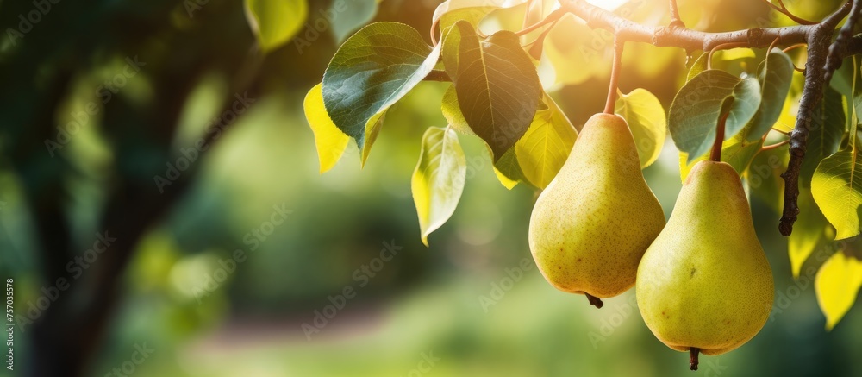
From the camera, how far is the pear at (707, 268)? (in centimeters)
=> 45.5 cm
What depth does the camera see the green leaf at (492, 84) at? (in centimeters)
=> 44.0 cm
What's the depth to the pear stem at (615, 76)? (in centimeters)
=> 50.0 cm
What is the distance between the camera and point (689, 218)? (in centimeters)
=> 47.9 cm
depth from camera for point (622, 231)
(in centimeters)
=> 47.8 cm
